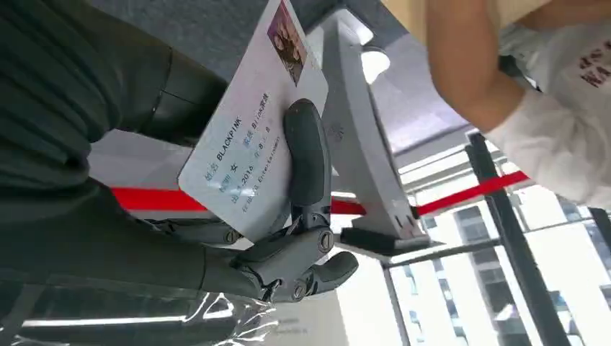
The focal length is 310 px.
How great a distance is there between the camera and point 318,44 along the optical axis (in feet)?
5.429

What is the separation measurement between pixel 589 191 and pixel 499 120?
8.73 inches

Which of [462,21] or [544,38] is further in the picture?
[544,38]

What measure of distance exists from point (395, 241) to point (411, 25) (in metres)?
0.942

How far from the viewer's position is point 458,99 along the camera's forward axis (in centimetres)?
53.4

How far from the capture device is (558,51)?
2.012 ft

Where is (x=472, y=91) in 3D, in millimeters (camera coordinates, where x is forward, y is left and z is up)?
(509, -274, 139)

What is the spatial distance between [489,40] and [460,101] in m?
0.128

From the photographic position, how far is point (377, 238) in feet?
4.213

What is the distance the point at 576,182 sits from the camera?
0.575 metres

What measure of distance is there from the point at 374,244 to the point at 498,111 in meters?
0.821

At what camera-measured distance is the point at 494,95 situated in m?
0.531

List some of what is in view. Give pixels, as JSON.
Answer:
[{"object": "card", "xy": [253, 122]}]

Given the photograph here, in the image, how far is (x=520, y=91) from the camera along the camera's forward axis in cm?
54.3

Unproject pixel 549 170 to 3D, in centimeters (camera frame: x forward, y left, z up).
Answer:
(58.3, -46.0, 0.9)

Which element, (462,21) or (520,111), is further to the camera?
(520,111)

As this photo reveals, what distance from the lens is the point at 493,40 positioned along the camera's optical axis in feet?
1.423
